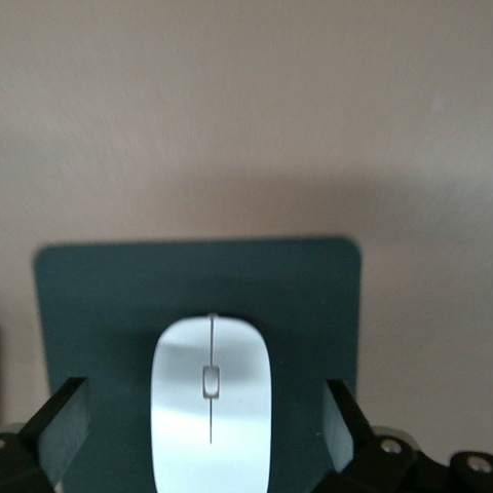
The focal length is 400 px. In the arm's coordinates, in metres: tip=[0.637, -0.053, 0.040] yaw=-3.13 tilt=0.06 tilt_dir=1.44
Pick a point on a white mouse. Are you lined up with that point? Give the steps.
White mouse: at (211, 382)
Where the gripper would land: (210, 369)
Error right in the picture ~ 0.000 m
Error up in the picture ~ -0.007 m
Picture right, in the arm's axes = (cos(yaw), sin(yaw)) = (cos(-3.13), sin(-3.13)) = (-1.000, -0.012)
Picture up, in the arm's axes = (-sin(yaw), cos(yaw)) = (0.012, -1.000)
Move = error right * picture right + error up * picture up = 0.000 * (-1.000, -0.012) + (-0.007) * (0.012, -1.000) = (0.000, 0.007) m
Target = tip + move = (0.637, -0.053) + (0.000, 0.007) = (0.637, -0.046) m
Length of the move = sqrt(0.000**2 + 0.007**2) = 0.007 m
Lined up (within 0.02 m)? 0.007 < 0.02, so yes
